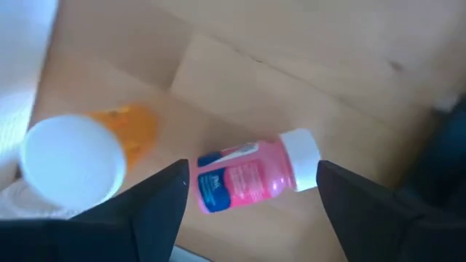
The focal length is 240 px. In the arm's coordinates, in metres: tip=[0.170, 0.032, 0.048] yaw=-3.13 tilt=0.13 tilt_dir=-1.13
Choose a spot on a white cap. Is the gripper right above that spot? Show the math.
White cap: at (301, 159)
Spot straight below the gripper: (253, 152)
Gap right in the image ≈ 0.026 m
Gap up in the image ≈ -0.002 m
Image right, in the arm's axes = (cos(yaw), sin(yaw)) = (cos(-3.13), sin(-3.13)) = (-1.000, -0.012)
Image up, in the arm's axes = (-sin(yaw), cos(yaw)) = (0.012, -1.000)
Move = gap right * image right + gap up * image up = 0.026 * (-1.000, -0.012) + (-0.002) * (0.012, -1.000) = (-0.026, 0.002) m
New position = tip + move = (0.170, 0.032) + (-0.026, 0.002) = (0.144, 0.034) m
Length of the move = sqrt((-0.026)^2 + 0.002^2) = 0.026 m
Lined up (within 0.02 m)? 0.026 >= 0.02, so no
